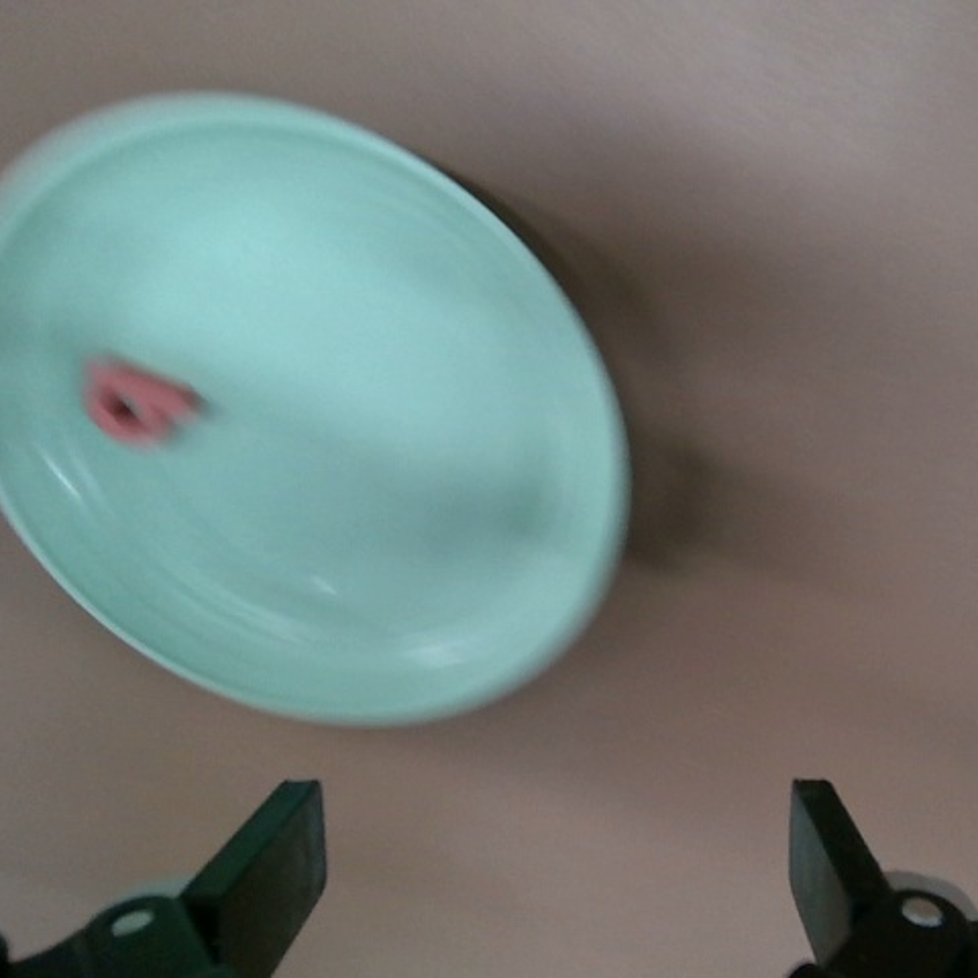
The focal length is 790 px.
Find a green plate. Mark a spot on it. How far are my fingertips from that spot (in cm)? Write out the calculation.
Where the fingertips would meet: at (559, 796), depth: about 16.4 cm
Green plate: at (461, 528), depth: about 26.8 cm
Forward = object depth - fingertip depth = 26.8 - 16.4 = 10.4 cm
Right of the fingertips: about -4.0 cm
Down from the fingertips: about -5.2 cm
Distance = sqrt(forward^2 + right^2 + down^2) = sqrt(10.4^2 + (-4.0)^2 + (-5.2)^2) = 12.3 cm
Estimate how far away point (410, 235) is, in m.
0.225
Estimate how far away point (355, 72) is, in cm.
21.2
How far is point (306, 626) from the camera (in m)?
0.287
